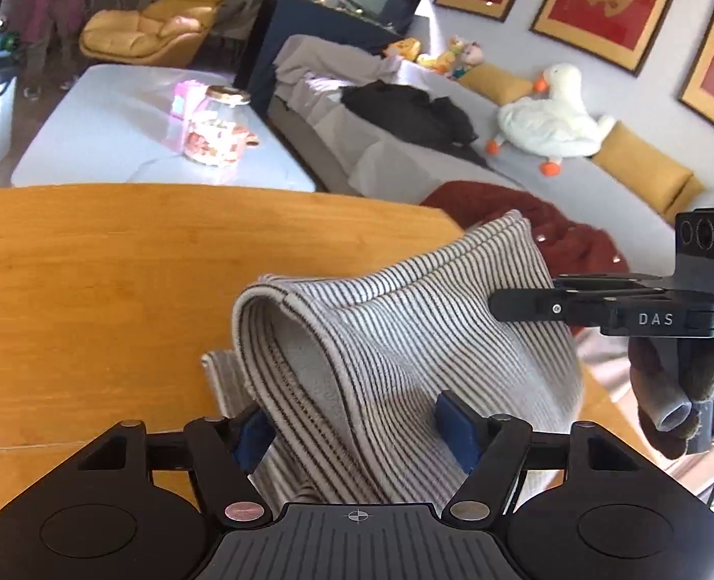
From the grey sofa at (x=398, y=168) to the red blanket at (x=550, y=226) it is 54.2 cm.
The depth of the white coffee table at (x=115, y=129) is 66.1 cm.
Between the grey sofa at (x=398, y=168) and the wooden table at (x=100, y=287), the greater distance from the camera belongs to the grey sofa.
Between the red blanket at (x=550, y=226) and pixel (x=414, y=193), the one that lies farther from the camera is pixel (x=414, y=193).
